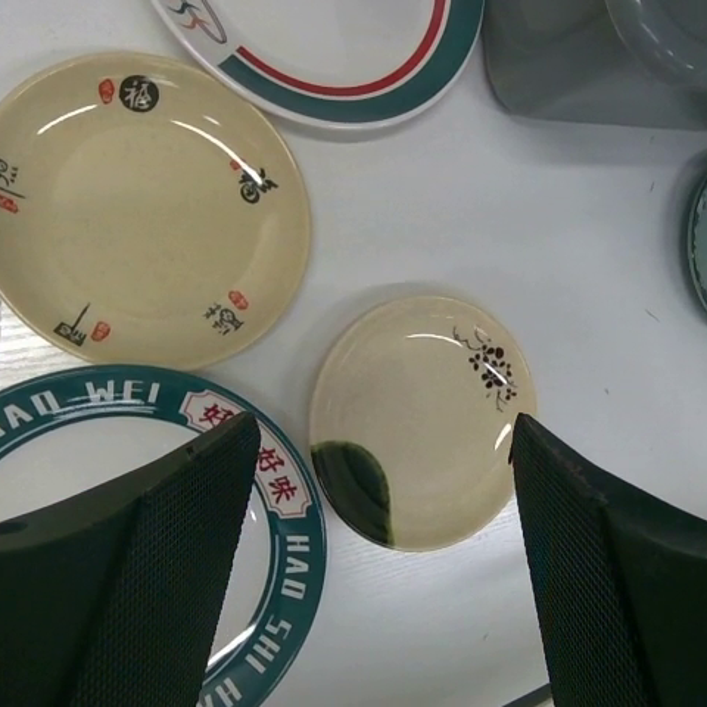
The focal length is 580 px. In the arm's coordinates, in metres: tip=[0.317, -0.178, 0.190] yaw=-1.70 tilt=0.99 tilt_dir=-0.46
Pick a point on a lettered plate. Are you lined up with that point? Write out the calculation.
Lettered plate: at (56, 435)
Spot straight below the gripper: (245, 396)
Error right in the picture ~ -0.086 m
Error up in the picture ~ -0.017 m
Picture right, in the arm's axes = (cos(yaw), sin(yaw)) = (cos(-1.70), sin(-1.70)) = (-0.129, -0.992)
Picture up, in the arm's axes = (-sin(yaw), cos(yaw)) = (0.992, -0.129)
Move = error right * picture right + error up * picture up = -0.086 * (-0.129, -0.992) + (-0.017) * (0.992, -0.129) = (-0.006, 0.088) m
New position = tip + move = (0.317, -0.178) + (-0.006, 0.088) = (0.311, -0.090) m
Length of the move = sqrt((-0.006)**2 + 0.088**2) = 0.088 m
Lined up (within 0.02 m)? 0.088 >= 0.02, so no
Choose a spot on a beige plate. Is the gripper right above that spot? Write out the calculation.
Beige plate: at (137, 212)
Spot straight below the gripper: (245, 396)
Error right in the picture ~ -0.055 m
Error up in the picture ~ 0.091 m
Picture right, in the arm's axes = (cos(yaw), sin(yaw)) = (cos(-1.70), sin(-1.70)) = (-0.129, -0.992)
Picture up, in the arm's axes = (-sin(yaw), cos(yaw)) = (0.992, -0.129)
Move = error right * picture right + error up * picture up = -0.055 * (-0.129, -0.992) + 0.091 * (0.992, -0.129) = (0.097, 0.043) m
New position = tip + move = (0.317, -0.178) + (0.097, 0.043) = (0.414, -0.135) m
Length of the move = sqrt(0.097**2 + 0.043**2) = 0.106 m
Lined up (within 0.02 m)? 0.106 >= 0.02, so no
